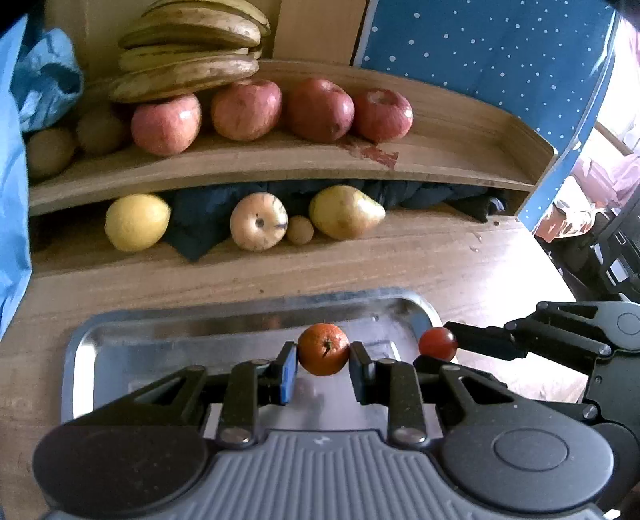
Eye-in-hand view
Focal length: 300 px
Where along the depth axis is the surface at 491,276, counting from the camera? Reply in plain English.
Measured from the camera, the surface at 491,276 is 12.2 inches away.
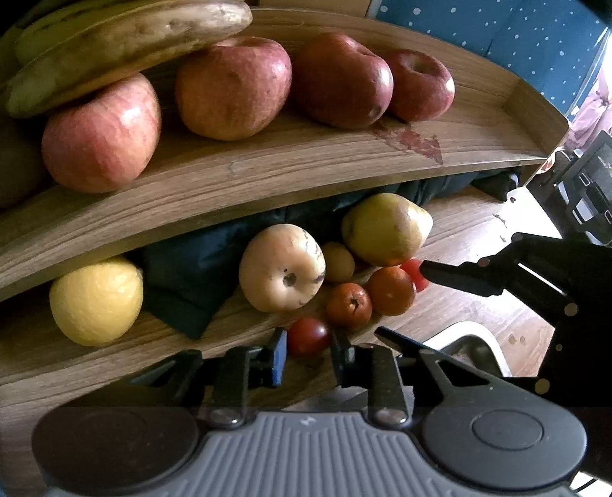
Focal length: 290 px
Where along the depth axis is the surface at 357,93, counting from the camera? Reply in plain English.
Measured from the camera, the surface at 357,93 is 5.6 inches away.
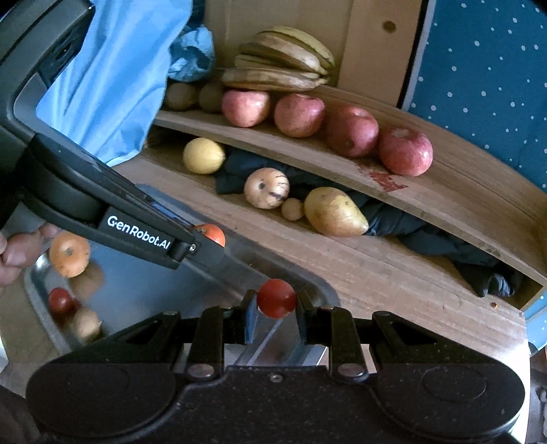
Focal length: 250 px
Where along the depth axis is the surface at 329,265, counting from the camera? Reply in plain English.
Measured from the camera, the surface at 329,265 is 10.3 inches away.
